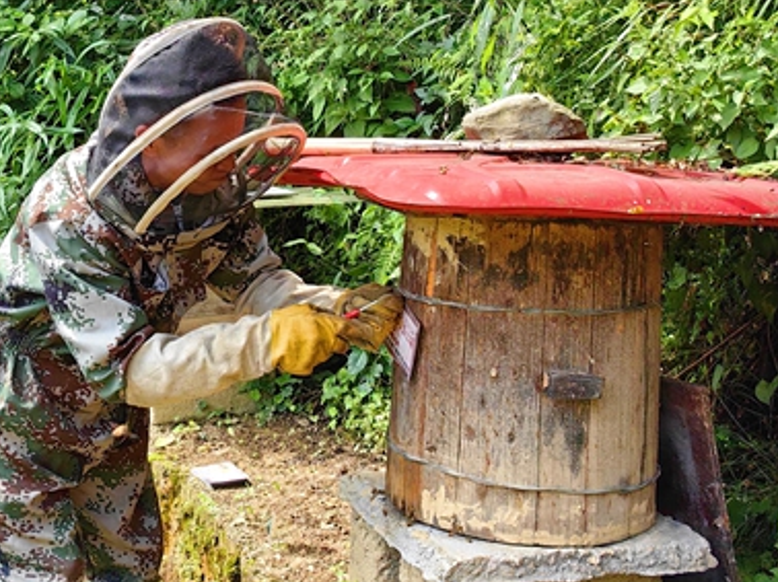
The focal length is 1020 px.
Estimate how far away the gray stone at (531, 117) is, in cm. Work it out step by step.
Edge pixels: (460, 125), (585, 124)
Actual span ≈ 30.9 cm
Span in the image = √((585 − 460)² + (125 − 124)²) = 125 px
Depth = focal length × actual span ÷ span in the image = 1020 × 30.9 ÷ 125 = 252.1 cm
